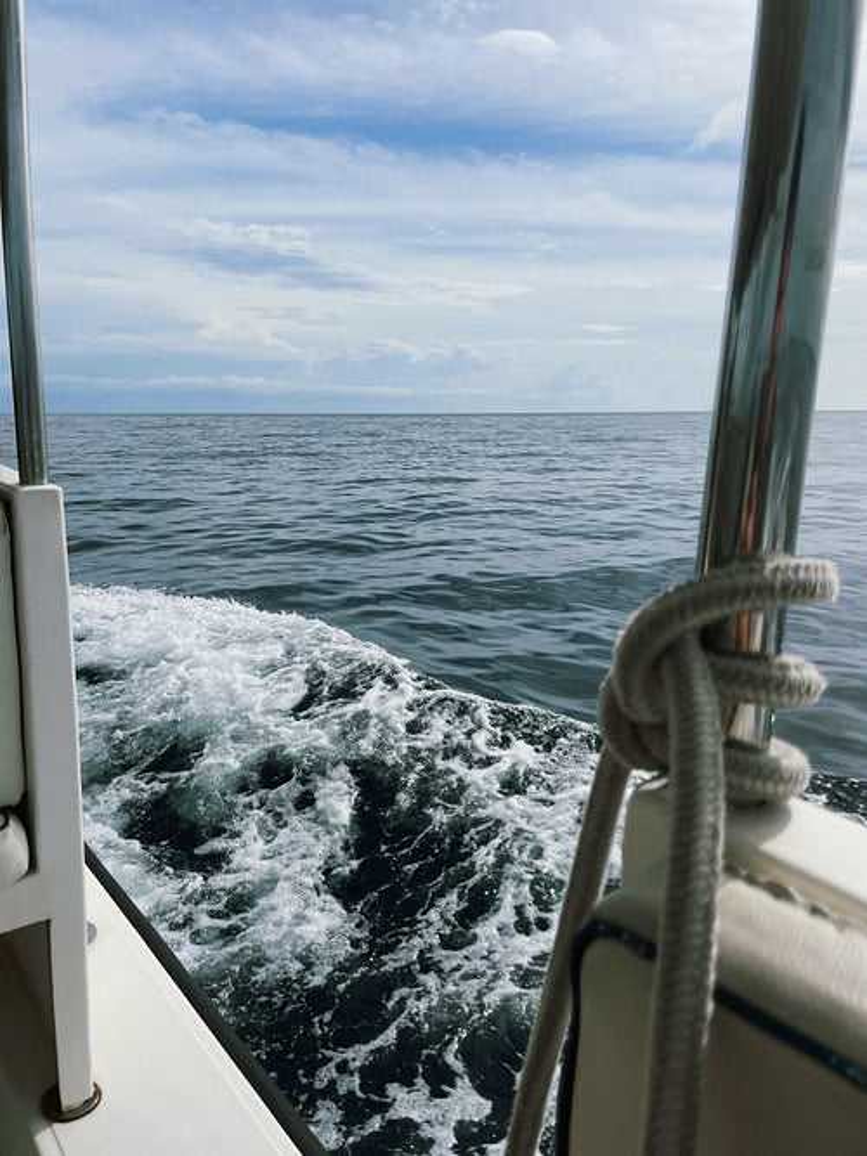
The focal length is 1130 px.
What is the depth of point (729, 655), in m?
0.491
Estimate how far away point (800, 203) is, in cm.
46.8
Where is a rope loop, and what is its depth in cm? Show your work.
Pixel: (725, 671)
Opposite edges: (649, 770), (795, 558)
Apparent span = √((795 - 649)² + (770 - 558)²) = 257 px
Real span ≈ 11.0 cm
Depth = focal length × real span / apparent span = 1130 × 11.0 / 257 = 48.4 cm
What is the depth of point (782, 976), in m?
0.444
